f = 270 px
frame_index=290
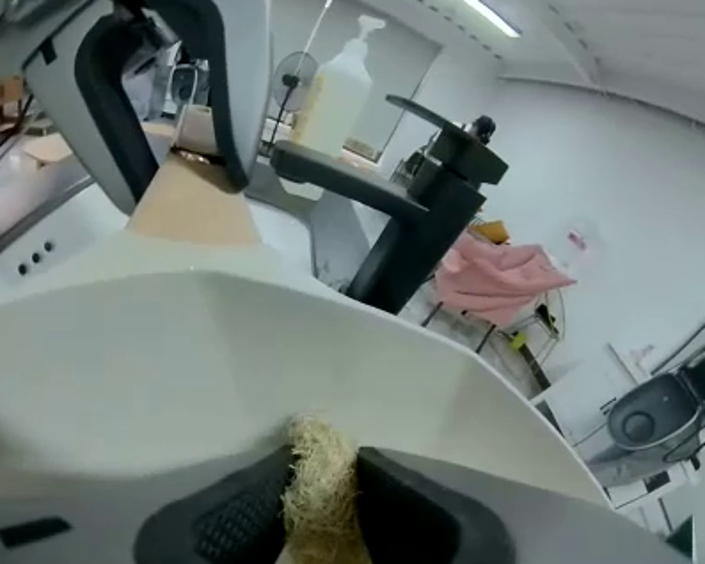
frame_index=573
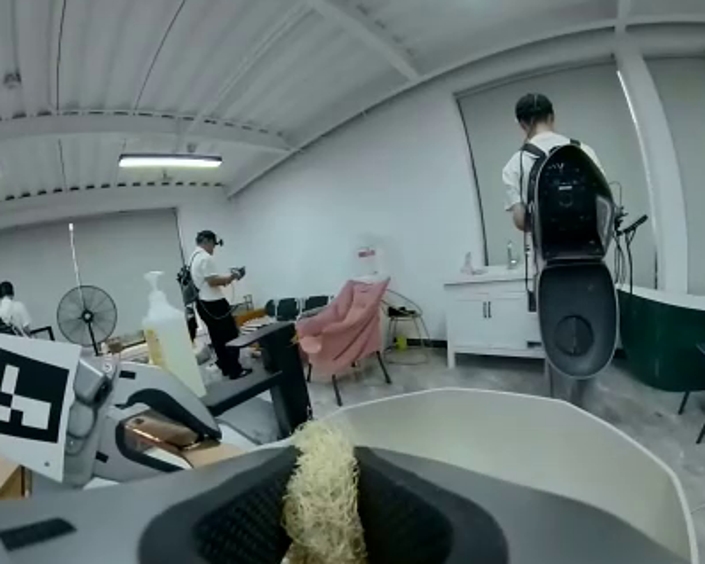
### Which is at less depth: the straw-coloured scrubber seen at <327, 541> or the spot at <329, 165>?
The straw-coloured scrubber seen at <327, 541>.

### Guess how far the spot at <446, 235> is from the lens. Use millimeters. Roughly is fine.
2734 millimeters.

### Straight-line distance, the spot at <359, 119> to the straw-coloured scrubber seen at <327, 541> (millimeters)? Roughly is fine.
3695 millimeters.

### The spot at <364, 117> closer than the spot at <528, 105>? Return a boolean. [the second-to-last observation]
False

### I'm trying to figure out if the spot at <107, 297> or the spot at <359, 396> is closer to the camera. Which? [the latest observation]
The spot at <359, 396>.

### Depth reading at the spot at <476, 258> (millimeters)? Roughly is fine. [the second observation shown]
2580 millimeters.

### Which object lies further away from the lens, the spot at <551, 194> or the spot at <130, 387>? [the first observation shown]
The spot at <551, 194>.

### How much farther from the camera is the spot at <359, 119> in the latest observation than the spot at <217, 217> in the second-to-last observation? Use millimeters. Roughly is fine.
3017 millimeters.

